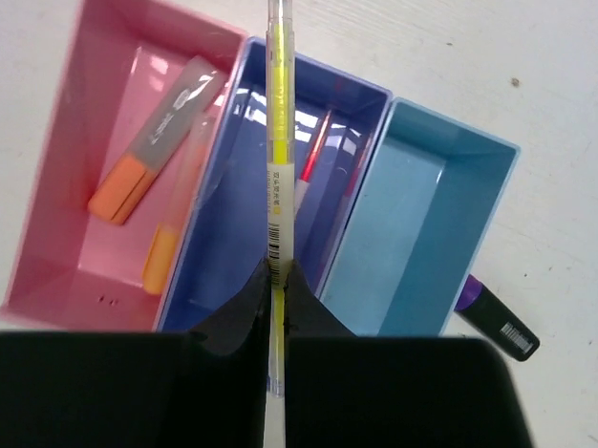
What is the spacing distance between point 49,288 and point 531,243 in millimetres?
328

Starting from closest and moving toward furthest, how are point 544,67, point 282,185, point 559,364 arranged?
point 282,185, point 544,67, point 559,364

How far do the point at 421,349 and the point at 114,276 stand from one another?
258 mm

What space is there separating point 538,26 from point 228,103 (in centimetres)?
22.9

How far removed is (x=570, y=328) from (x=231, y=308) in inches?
12.49

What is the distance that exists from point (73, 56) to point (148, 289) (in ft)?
0.45

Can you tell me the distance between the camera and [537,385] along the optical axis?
30.3 cm

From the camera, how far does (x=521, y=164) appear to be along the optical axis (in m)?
0.27

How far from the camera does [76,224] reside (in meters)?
0.23

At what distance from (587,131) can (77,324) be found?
1.168 ft

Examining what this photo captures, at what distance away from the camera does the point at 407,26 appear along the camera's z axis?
0.816 feet

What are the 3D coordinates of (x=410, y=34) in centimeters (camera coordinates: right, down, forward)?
(7.4, -12.7, 25.0)

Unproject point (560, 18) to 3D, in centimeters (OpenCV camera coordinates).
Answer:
(18.1, -14.2, 25.9)

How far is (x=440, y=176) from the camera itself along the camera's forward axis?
0.863ft

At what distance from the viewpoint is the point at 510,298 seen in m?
0.29

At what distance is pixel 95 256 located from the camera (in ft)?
0.81

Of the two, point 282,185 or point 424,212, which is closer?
point 282,185

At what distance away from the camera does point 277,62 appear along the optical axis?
4.50 inches

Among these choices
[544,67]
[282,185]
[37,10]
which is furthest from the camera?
[544,67]

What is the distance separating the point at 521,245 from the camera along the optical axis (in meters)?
0.28

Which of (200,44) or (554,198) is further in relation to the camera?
(554,198)

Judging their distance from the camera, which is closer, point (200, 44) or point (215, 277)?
point (200, 44)

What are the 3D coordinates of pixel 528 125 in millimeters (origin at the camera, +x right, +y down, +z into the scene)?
(165, -71, 268)
